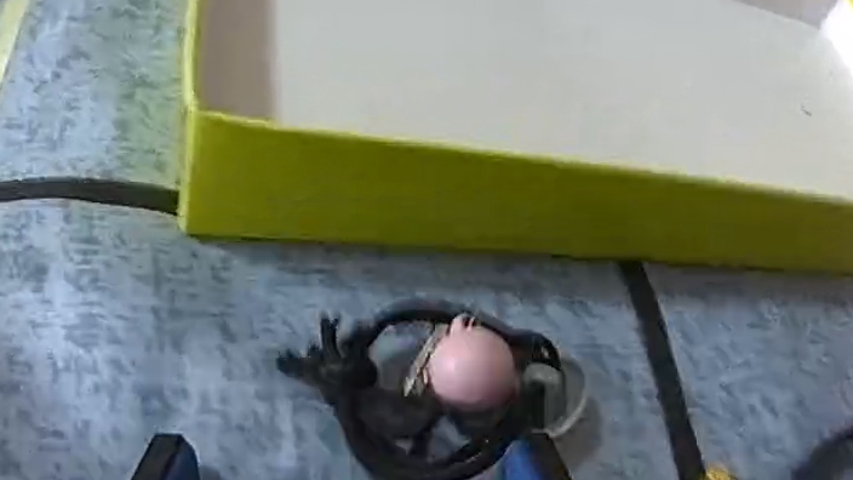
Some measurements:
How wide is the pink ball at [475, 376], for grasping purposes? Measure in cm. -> 1.6
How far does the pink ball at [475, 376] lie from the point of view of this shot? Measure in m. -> 0.125
